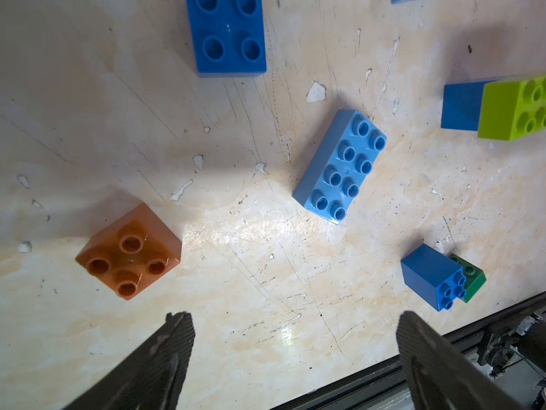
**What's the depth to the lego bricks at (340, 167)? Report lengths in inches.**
approx. 5.4 in

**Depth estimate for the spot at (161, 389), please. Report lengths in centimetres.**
approx. 8.5 cm

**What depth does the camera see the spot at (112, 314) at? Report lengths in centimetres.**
approx. 14.5 cm

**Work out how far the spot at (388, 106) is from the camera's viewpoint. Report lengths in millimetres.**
approx. 155 mm

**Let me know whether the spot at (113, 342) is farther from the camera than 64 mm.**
yes

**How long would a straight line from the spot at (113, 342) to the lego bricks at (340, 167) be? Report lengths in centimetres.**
approx. 17.0 cm

